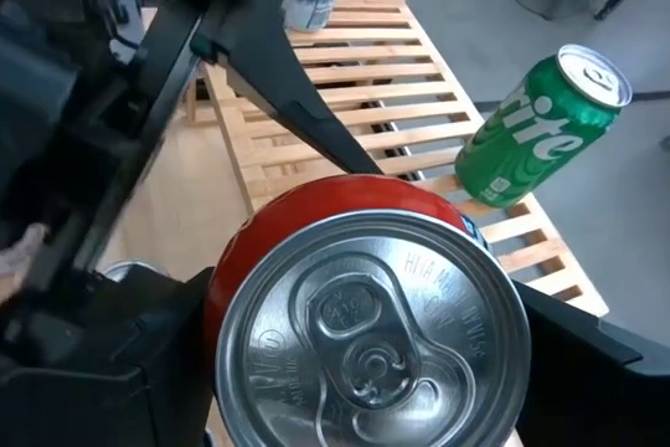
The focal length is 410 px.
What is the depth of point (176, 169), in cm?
47.6
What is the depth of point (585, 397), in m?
0.067
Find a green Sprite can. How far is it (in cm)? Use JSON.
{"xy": [553, 117], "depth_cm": 25.8}
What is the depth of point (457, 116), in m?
0.401
